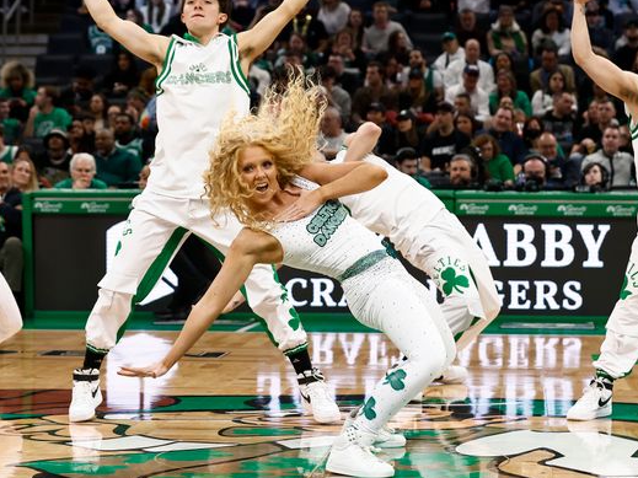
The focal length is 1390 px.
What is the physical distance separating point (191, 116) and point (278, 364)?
8.84 ft

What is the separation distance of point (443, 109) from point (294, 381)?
5937 millimetres

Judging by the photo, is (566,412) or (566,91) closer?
(566,412)

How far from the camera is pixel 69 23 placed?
18555mm

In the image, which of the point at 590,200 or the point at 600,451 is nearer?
the point at 600,451

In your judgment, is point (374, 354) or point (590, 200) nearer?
point (374, 354)

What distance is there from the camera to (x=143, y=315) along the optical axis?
12248mm

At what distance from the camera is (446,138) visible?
1381cm

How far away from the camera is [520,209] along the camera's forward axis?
1174cm

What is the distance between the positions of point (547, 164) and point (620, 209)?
1.55m

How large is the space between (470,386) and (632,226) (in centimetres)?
406

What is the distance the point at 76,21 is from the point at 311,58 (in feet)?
14.6

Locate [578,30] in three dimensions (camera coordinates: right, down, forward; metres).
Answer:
(1.28, -1.03, 6.83)

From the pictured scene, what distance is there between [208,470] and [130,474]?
0.32 meters

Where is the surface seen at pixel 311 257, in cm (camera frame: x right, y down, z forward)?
(-3, 8, 568)

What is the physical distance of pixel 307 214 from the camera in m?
5.67

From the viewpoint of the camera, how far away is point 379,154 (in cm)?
1361

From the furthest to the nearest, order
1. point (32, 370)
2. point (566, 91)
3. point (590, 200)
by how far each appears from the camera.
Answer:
point (566, 91), point (590, 200), point (32, 370)

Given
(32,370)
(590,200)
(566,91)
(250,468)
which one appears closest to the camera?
(250,468)

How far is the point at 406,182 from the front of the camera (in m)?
7.81

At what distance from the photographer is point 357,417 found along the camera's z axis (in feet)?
18.7

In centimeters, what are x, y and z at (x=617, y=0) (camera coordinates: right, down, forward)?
(374, -298, 1732)

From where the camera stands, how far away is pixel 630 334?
697 centimetres
